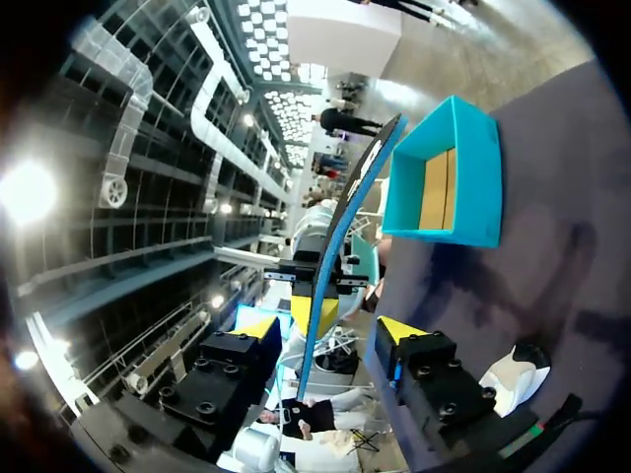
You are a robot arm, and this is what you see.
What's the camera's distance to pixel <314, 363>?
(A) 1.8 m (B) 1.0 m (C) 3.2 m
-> (C) 3.2 m
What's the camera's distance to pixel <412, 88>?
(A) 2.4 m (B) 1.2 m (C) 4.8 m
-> (A) 2.4 m
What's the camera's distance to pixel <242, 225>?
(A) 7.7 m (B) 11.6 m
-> (A) 7.7 m
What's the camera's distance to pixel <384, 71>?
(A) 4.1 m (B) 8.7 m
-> (A) 4.1 m
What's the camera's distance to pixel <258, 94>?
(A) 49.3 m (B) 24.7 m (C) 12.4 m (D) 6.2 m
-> (D) 6.2 m
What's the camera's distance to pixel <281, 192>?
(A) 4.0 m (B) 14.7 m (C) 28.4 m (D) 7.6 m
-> (D) 7.6 m
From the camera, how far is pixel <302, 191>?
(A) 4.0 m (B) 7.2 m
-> (B) 7.2 m
